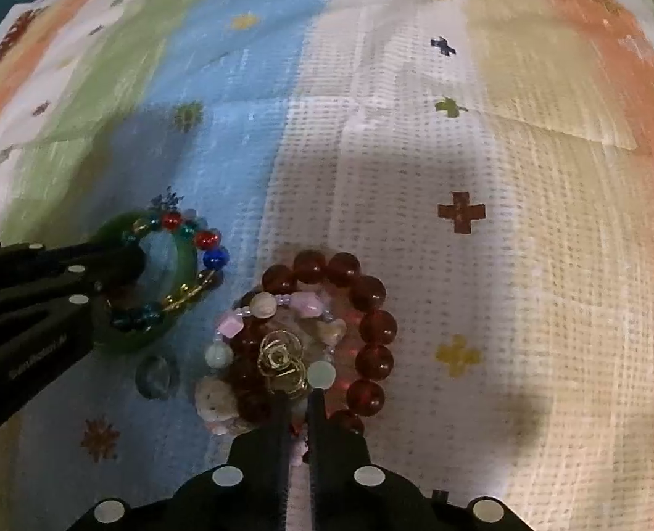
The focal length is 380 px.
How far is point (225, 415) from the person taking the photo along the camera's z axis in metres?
0.13

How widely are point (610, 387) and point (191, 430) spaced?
0.563 feet

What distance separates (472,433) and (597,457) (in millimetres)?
58

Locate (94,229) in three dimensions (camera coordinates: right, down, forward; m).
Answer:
(-0.127, -0.023, 0.181)

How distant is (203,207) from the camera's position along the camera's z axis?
173mm

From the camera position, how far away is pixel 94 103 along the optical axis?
231 millimetres

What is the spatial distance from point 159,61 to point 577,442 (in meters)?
0.34

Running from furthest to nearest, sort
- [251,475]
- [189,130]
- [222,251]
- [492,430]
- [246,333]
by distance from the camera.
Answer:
[189,130]
[222,251]
[246,333]
[492,430]
[251,475]

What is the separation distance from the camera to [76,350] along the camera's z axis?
0.10 metres

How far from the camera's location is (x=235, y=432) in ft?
0.42

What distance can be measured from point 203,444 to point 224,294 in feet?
0.20

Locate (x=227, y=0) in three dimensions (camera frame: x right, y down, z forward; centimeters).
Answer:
(-8.0, -23.3, 26.2)

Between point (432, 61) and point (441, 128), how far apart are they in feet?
0.18

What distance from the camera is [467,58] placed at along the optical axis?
7.49 inches

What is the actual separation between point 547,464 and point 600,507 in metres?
0.04

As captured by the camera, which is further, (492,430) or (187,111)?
(187,111)

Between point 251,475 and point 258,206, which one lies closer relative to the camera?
point 251,475

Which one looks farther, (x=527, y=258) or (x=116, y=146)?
(x=116, y=146)

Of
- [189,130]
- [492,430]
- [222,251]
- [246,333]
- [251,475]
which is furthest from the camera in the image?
[189,130]

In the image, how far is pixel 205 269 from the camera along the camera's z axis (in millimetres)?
158

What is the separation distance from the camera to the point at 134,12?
11.40 inches

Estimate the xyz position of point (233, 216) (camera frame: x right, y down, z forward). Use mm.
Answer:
(-42, -23, 168)

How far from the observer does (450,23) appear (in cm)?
20.6
